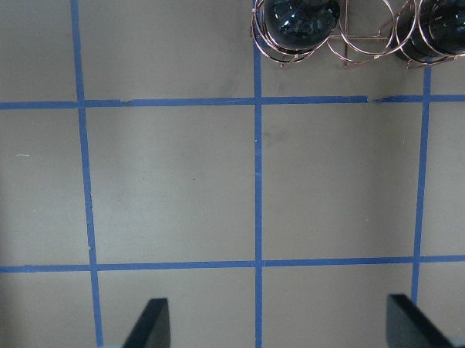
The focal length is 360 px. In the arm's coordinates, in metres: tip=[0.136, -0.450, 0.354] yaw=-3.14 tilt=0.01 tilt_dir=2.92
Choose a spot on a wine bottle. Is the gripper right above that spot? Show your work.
Wine bottle: at (301, 15)
Spot straight below the gripper: (254, 189)
Offset right in the picture: about 0.038 m
Offset up in the picture: about 0.179 m
Picture right, in the arm's axes = (cos(yaw), sin(yaw)) = (cos(-3.14), sin(-3.14)) = (-1.000, -0.002)
Picture up, in the arm's axes = (-sin(yaw), cos(yaw)) = (0.002, -1.000)
Move = offset right * picture right + offset up * picture up = 0.038 * (-1.000, -0.002) + 0.179 * (0.002, -1.000) = (-0.038, -0.179) m
Goal = tip + move = (0.136, -0.450) + (-0.038, -0.179) = (0.098, -0.629) m
Length of the move = sqrt((-0.038)^2 + (-0.179)^2) = 0.183 m
Lined up (within 0.02 m)? 0.183 >= 0.02, so no
